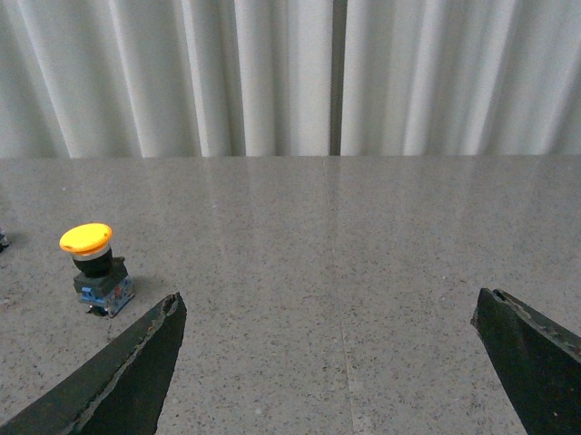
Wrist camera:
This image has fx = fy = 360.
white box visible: NO
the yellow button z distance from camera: 29.1 cm
